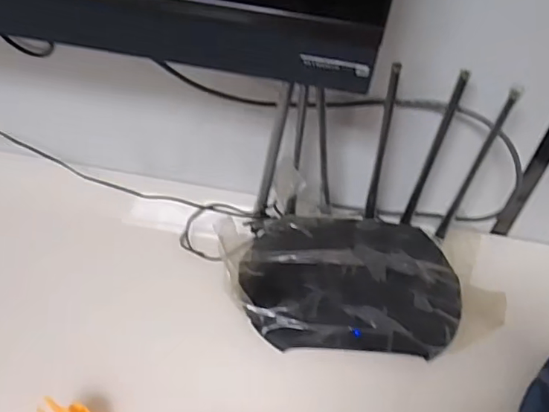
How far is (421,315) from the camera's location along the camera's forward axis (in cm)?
50.1

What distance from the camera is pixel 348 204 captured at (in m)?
0.582

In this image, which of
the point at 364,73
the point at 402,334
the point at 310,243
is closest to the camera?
the point at 364,73

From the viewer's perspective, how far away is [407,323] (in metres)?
0.495

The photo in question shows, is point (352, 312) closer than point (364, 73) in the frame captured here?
No

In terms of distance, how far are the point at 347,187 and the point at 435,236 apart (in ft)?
0.349

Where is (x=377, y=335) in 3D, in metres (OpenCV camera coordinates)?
(0.093, 0.116, 0.482)

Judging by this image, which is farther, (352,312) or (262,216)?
(262,216)

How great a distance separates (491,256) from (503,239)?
0.039 meters

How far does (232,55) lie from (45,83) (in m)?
0.324

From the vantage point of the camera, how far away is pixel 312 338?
19.09 inches

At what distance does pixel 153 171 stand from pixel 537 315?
0.450 metres

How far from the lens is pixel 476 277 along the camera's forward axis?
555 millimetres

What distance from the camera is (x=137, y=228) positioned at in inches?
26.13

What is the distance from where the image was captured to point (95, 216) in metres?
0.657

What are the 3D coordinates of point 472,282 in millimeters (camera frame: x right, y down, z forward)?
(202, 79, 549)

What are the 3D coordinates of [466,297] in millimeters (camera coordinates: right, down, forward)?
(192, 92, 537)

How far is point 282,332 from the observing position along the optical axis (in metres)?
0.488

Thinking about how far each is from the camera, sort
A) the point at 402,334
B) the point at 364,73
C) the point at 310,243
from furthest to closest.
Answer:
the point at 310,243 > the point at 402,334 > the point at 364,73

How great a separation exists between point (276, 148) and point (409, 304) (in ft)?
0.634

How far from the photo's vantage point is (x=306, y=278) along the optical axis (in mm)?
515

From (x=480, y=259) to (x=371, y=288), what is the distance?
144 mm

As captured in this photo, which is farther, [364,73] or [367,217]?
[367,217]
